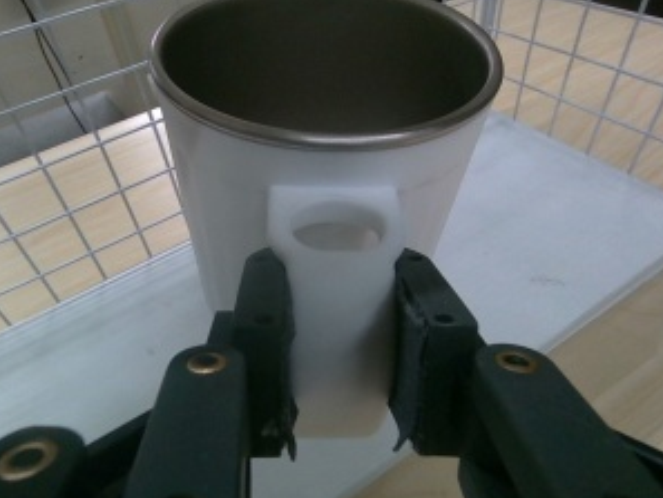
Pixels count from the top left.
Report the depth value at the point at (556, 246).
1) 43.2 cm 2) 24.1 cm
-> 2) 24.1 cm
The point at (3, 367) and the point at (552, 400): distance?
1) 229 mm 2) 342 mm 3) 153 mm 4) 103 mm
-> 1) 229 mm
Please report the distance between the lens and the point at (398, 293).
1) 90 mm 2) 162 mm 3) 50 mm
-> 1) 90 mm
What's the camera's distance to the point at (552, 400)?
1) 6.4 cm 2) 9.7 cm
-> 1) 6.4 cm
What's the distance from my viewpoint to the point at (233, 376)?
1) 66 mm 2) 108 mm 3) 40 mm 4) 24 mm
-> 1) 66 mm
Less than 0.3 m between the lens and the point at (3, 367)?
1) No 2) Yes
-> 2) Yes
